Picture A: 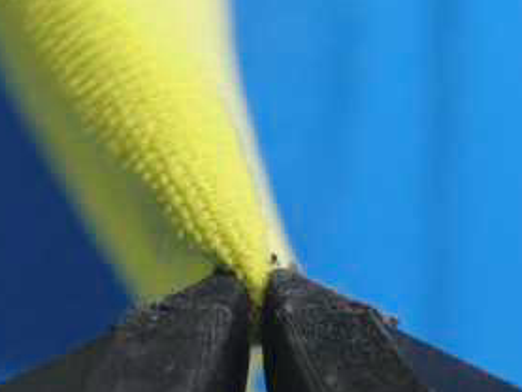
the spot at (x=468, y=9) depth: 36 centimeters
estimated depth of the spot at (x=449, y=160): 34 centimeters
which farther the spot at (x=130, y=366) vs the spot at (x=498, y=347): the spot at (x=498, y=347)
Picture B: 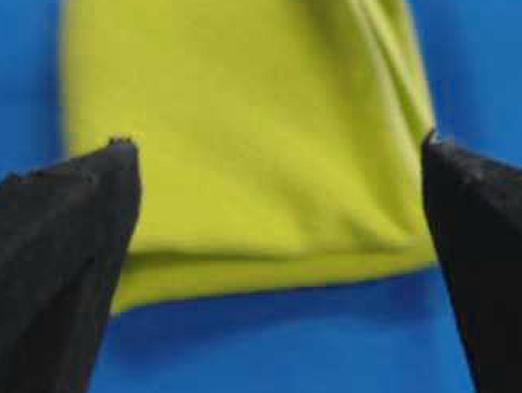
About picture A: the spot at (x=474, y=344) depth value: 33 centimeters
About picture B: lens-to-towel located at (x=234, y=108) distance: 38 centimeters
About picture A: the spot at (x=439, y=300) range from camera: 33 centimeters
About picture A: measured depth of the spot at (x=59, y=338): 31 centimeters
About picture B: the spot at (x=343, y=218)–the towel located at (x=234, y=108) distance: 6 centimeters
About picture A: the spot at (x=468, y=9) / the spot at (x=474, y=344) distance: 10 centimeters
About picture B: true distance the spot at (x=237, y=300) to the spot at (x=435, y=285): 7 centimeters
